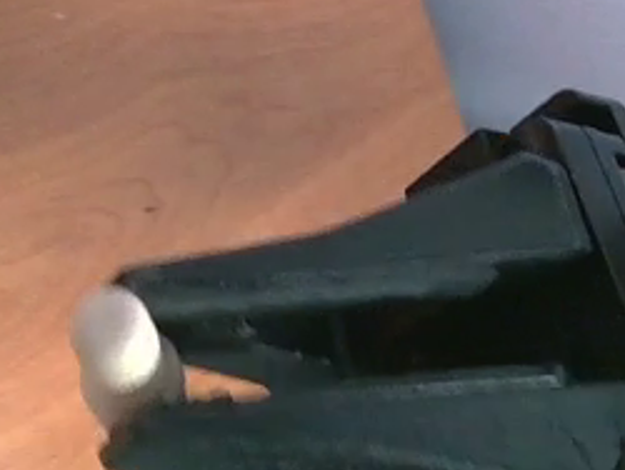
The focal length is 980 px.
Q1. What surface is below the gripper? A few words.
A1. A brown wooden tabletop

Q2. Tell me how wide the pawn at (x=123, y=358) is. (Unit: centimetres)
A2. 1.2 centimetres

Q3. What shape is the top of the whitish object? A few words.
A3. Rounded, like a dome

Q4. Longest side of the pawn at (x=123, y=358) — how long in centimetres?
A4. 1.8 centimetres

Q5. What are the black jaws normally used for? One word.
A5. Gripping

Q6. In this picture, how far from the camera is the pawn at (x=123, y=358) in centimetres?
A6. 13.3 centimetres

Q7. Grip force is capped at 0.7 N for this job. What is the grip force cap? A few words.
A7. 0.7 N

